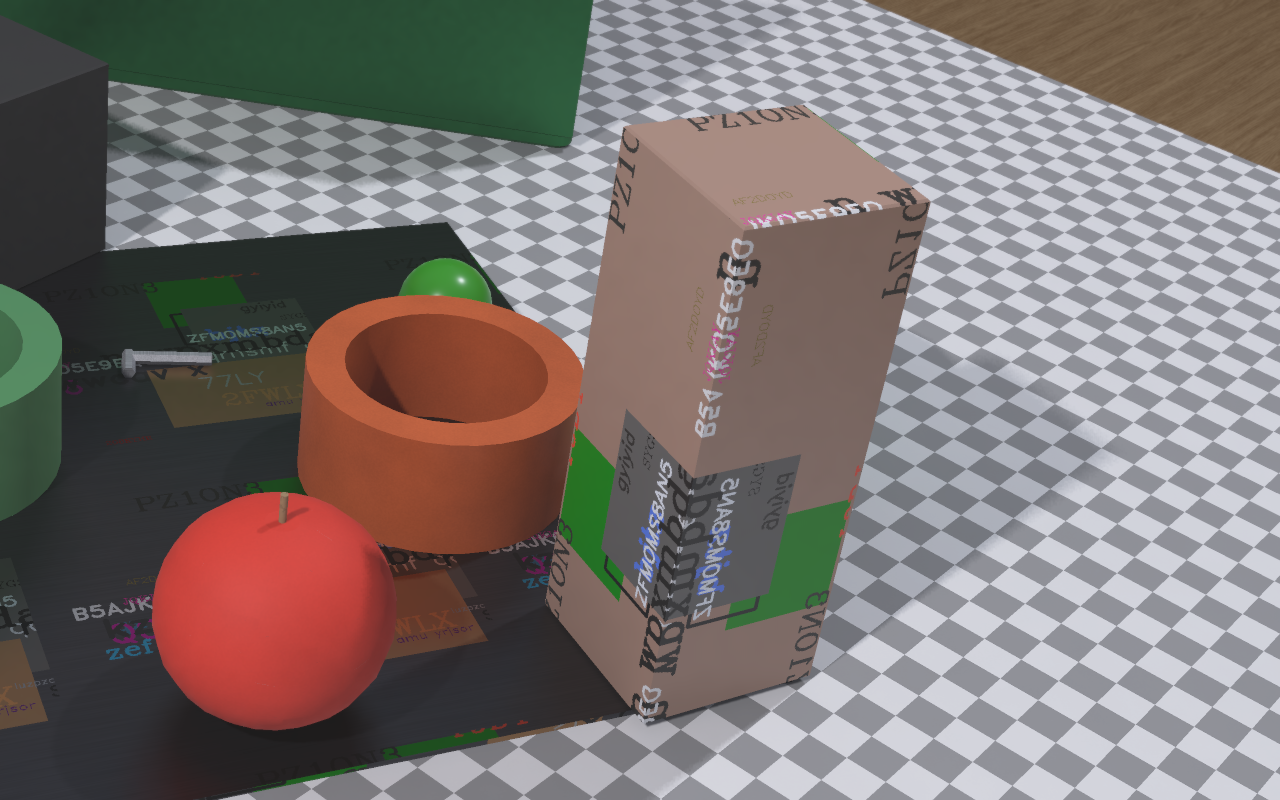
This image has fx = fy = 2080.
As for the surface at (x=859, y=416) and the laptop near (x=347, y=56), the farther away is the laptop near (x=347, y=56).
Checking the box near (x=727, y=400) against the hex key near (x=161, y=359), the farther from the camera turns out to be the hex key.
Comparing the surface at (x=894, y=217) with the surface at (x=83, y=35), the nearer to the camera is the surface at (x=894, y=217).
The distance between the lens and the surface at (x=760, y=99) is one hundred fifteen centimetres.
